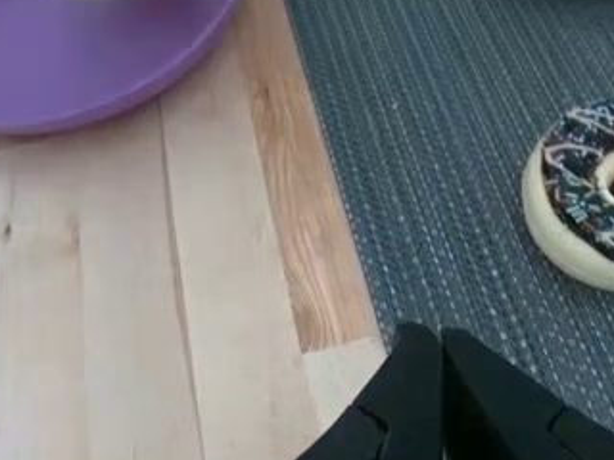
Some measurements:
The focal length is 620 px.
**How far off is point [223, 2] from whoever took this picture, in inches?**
13.2

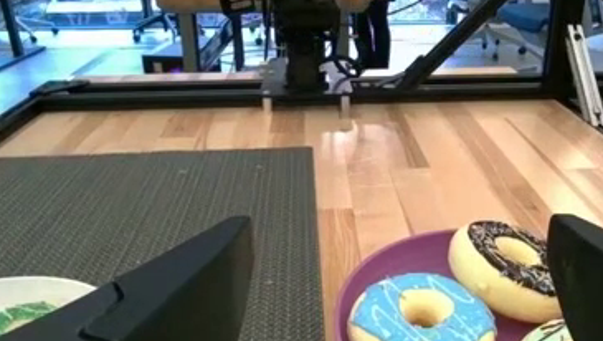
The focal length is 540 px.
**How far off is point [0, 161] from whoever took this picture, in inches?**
23.8

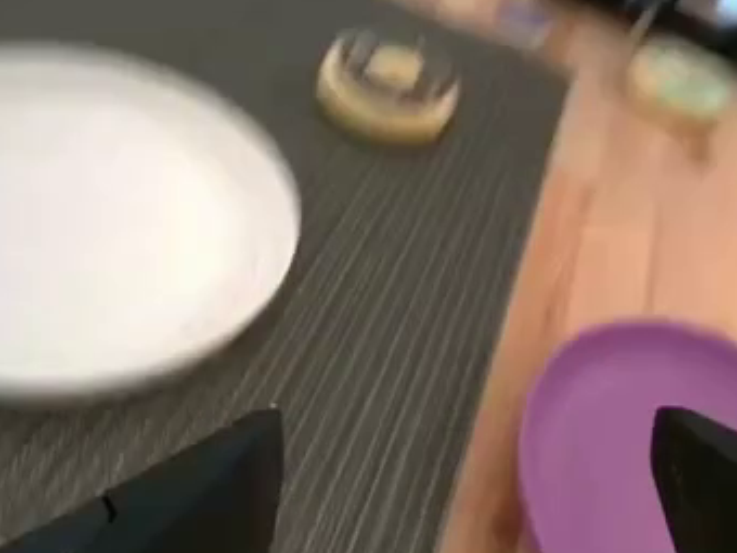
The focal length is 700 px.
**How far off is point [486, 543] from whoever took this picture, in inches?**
10.1

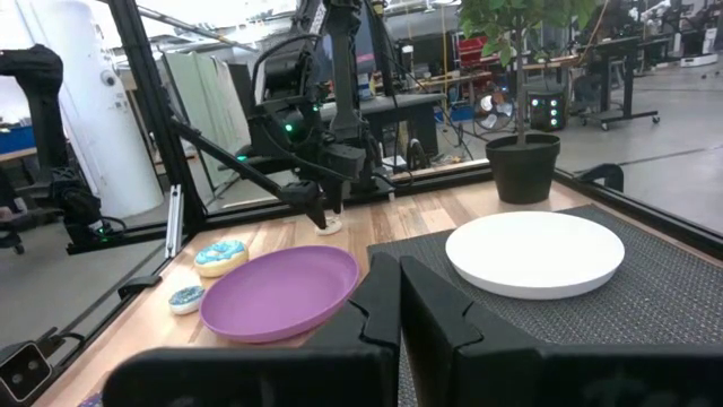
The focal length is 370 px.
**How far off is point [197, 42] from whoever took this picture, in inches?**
130.3

